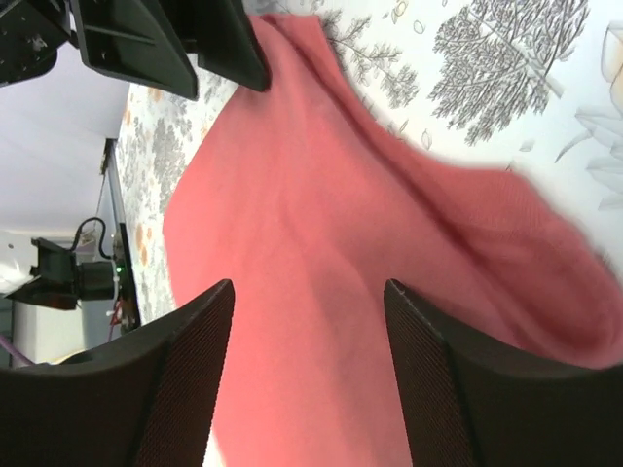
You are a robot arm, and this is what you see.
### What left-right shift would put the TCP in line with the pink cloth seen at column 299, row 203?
0.006 m to the left

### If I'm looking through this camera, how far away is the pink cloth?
0.209 m

